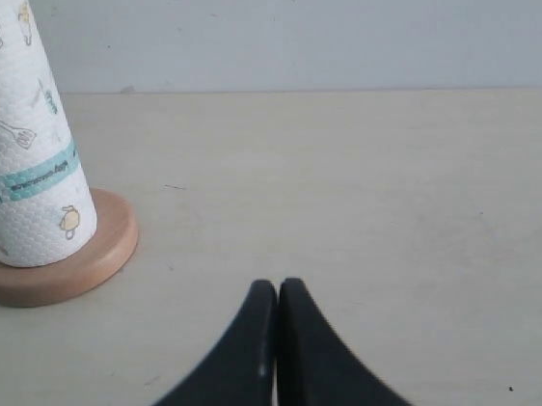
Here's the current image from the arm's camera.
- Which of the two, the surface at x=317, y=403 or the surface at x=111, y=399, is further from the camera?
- The surface at x=111, y=399 is deeper.
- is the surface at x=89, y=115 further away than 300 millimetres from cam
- Yes
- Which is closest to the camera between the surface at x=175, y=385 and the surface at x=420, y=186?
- The surface at x=175, y=385 is in front.
